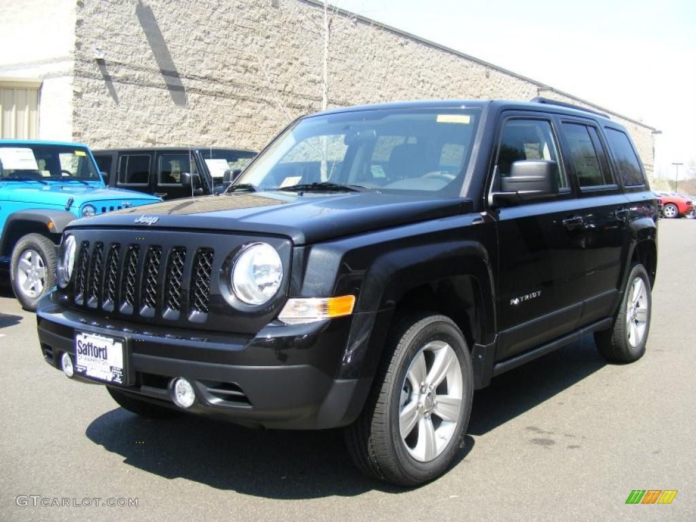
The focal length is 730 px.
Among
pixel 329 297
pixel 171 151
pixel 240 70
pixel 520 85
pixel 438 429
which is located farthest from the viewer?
pixel 520 85

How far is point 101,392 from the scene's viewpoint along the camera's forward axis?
5.18m

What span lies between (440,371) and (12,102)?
1559 cm

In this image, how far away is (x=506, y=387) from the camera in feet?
18.0

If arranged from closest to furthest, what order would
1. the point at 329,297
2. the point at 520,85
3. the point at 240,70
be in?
the point at 329,297 < the point at 240,70 < the point at 520,85

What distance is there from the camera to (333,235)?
3.20 m

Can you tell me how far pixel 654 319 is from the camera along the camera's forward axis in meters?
8.26

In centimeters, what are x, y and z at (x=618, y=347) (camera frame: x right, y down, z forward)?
(221, 71, 593)

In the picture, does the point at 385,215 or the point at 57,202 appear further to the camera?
the point at 57,202

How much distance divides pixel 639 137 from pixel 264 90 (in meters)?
42.9

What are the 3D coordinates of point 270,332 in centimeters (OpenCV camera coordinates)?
(-32, 30, 302)

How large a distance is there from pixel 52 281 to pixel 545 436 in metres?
5.79

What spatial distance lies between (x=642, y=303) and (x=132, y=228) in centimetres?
451

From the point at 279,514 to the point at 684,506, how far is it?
192 centimetres

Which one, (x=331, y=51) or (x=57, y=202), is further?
(x=331, y=51)

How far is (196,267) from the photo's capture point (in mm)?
3248

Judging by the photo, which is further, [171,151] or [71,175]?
[171,151]

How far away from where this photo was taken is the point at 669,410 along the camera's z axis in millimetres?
4879

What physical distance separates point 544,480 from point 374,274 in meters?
1.46

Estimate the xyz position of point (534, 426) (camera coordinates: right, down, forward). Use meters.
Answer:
(1.17, 1.04, 4.55)

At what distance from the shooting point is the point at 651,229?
627 centimetres

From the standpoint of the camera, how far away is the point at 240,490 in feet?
11.7

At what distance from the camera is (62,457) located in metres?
3.95
